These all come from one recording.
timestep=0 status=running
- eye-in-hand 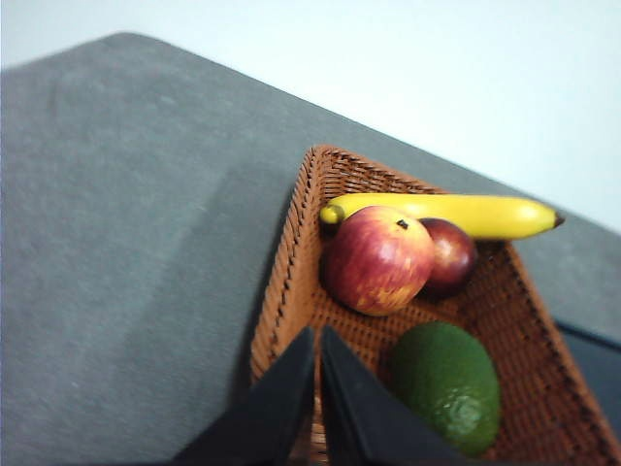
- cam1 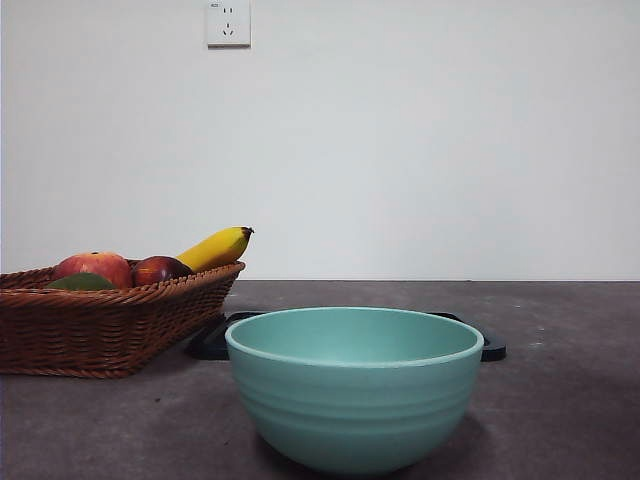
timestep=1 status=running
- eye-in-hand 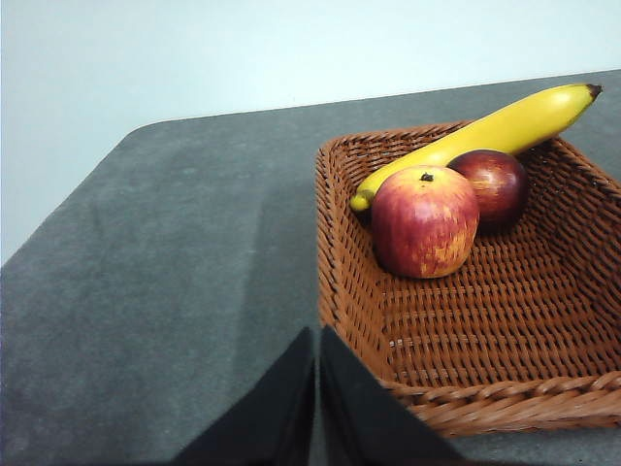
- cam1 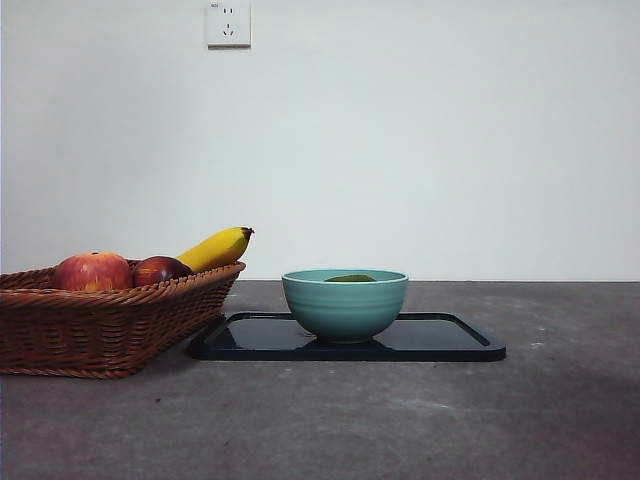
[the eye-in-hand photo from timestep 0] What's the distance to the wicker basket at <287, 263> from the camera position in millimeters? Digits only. 240
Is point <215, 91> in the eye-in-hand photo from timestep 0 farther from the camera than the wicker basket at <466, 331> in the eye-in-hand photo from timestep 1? yes
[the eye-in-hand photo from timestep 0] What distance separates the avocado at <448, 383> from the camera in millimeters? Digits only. 221
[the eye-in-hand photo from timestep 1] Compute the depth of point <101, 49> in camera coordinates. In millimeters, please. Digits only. 644
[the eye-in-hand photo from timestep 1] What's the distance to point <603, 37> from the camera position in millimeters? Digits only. 667
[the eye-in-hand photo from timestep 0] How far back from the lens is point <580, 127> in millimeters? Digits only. 694
